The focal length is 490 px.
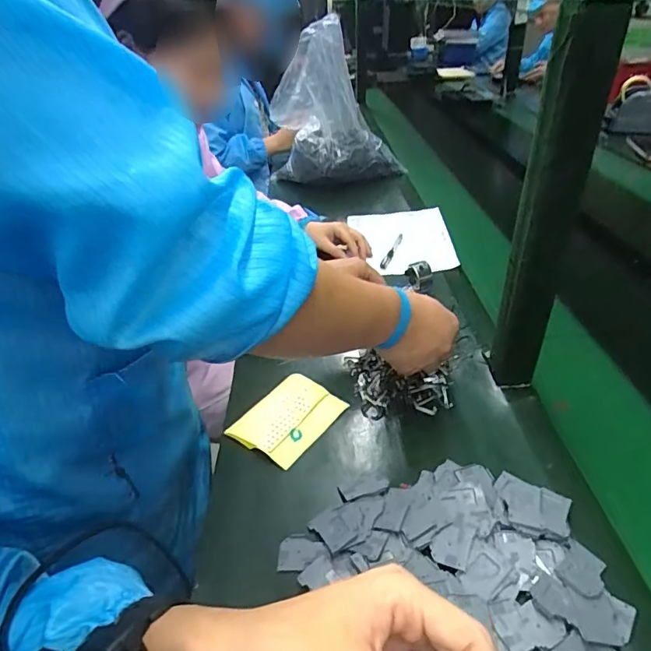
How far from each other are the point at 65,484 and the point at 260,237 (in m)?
0.256

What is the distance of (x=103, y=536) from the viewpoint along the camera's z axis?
1.324 ft

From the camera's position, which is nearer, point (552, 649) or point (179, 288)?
point (179, 288)

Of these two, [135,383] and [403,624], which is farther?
[135,383]

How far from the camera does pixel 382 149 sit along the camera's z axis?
1.416m

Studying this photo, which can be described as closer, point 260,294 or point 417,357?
point 260,294

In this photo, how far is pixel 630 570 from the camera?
428mm

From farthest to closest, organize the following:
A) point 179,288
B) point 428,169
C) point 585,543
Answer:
point 428,169
point 585,543
point 179,288

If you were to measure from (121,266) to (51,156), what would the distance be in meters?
0.056

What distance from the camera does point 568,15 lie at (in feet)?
1.388

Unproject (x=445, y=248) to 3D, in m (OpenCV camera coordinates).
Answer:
(0.289, -0.186, 1.180)

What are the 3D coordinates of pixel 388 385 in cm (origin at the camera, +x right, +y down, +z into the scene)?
(8.0, 7.7, 62.1)

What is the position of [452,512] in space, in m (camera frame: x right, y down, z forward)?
(0.118, 0.173, 0.453)

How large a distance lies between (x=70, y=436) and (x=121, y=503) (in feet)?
0.296

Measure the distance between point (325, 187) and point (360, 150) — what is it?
0.173 metres

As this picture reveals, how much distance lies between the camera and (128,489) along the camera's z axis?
16.88 inches

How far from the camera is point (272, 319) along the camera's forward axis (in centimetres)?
29.9

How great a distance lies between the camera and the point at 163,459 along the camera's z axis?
0.470m

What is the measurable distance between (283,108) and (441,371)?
1.078 metres

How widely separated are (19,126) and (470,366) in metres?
0.597

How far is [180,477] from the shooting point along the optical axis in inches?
19.75

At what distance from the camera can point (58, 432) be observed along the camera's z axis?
359 millimetres

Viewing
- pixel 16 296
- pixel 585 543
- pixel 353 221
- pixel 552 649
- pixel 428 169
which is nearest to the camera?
pixel 16 296
